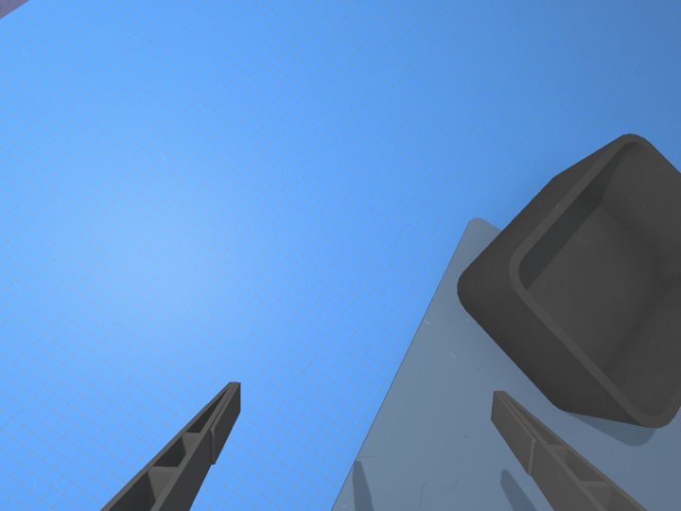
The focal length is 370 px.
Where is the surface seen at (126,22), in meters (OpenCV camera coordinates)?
(-0.205, -0.224, 0.354)

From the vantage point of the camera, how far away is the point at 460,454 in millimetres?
311

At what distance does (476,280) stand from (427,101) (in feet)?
0.679

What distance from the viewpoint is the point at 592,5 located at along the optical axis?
49.6cm

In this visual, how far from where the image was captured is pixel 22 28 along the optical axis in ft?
1.090

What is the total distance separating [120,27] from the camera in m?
0.351

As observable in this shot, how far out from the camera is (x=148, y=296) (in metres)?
0.297

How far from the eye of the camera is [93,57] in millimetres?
339

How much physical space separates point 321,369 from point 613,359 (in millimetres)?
281

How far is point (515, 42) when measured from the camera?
450 mm

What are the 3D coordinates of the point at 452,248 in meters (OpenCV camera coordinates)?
(0.110, -0.007, 0.362)

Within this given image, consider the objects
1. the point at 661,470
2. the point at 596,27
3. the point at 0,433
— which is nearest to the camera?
the point at 0,433

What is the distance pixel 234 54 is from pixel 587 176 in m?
0.347

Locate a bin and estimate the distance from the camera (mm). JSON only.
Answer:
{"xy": [592, 287], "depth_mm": 375}

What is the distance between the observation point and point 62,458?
259 mm

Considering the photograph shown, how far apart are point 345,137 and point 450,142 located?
0.115m

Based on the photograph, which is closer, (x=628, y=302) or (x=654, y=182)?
(x=654, y=182)
